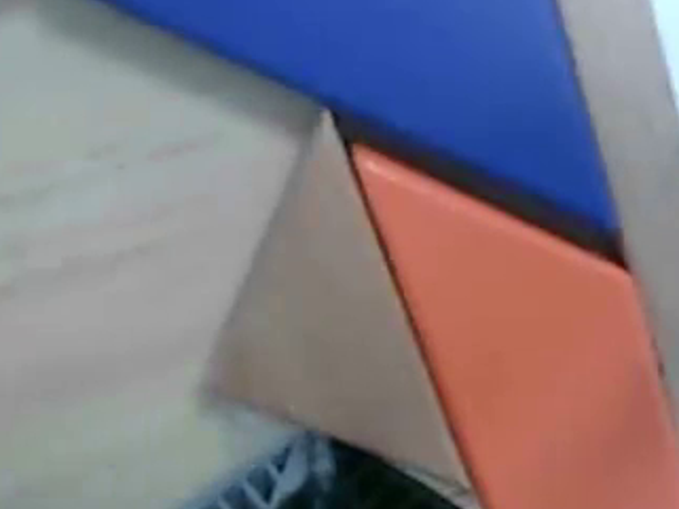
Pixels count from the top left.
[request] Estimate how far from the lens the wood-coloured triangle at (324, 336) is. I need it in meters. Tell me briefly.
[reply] The distance between the lens and the wood-coloured triangle at (324, 336) is 0.106 m.
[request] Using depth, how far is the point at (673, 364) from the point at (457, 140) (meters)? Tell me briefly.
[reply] The point at (673, 364) and the point at (457, 140) sit about 0.036 m from each other.
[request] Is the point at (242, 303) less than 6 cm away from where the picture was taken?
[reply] No.
